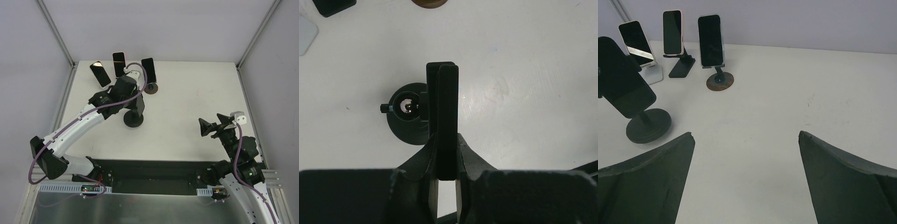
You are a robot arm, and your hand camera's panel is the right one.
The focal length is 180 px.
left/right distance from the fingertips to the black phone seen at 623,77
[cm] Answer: left: 23.5 centimetres
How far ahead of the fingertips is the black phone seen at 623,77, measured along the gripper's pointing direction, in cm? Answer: 19.1 centimetres
